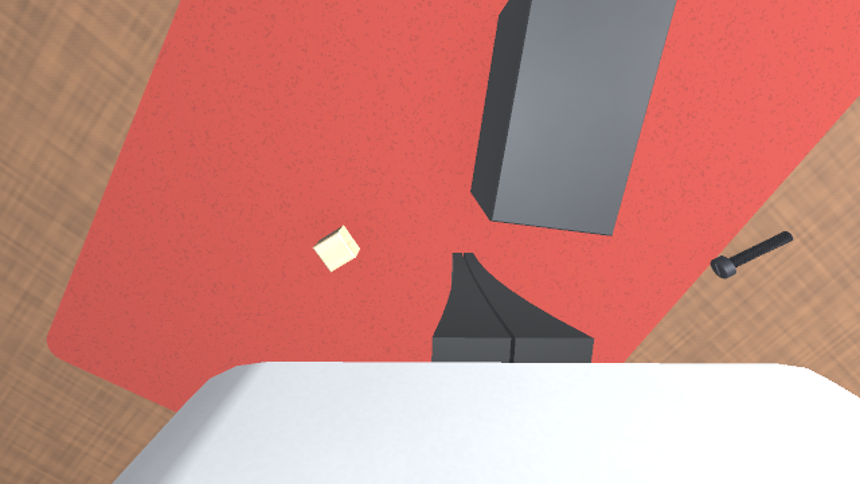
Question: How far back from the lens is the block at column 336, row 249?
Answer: about 9.9 inches

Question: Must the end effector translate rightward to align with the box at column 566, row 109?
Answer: yes

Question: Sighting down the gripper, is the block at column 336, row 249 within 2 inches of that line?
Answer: no

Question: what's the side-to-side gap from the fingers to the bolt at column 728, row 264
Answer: right: 7.5 inches

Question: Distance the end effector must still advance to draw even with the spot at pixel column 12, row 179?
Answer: about 3.9 inches

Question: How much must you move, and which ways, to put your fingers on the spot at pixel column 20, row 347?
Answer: left: 12.5 inches, then down: 3.7 inches, then forward: 4.0 inches

